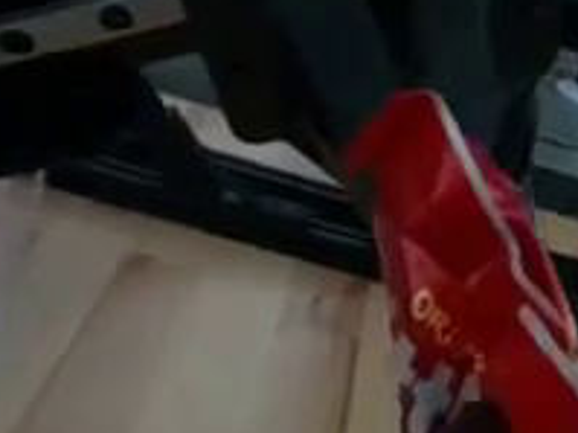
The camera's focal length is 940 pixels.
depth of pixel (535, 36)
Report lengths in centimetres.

18.6 cm

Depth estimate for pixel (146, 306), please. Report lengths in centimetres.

50.4 cm

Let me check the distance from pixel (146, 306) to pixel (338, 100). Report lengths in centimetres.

37.0 cm

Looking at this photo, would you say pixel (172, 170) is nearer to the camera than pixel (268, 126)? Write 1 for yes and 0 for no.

0

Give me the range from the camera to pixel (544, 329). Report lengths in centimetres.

10.0 cm

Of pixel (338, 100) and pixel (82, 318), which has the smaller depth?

pixel (338, 100)

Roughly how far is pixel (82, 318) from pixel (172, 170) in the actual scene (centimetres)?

12.3 cm

